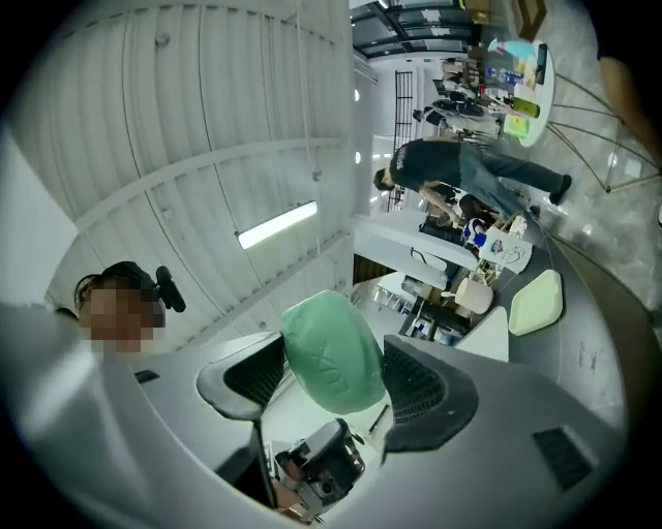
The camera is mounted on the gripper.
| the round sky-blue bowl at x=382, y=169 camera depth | not in the image |
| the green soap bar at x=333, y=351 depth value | 0.08 metres |
